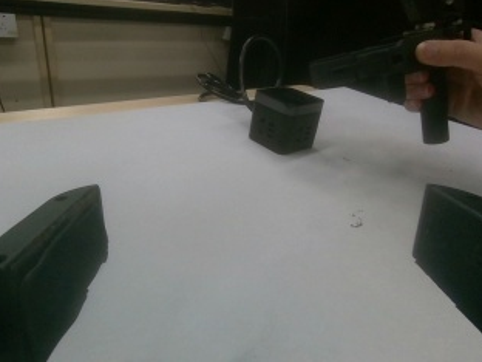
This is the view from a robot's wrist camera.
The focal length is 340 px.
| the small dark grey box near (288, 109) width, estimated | 71 millimetres |
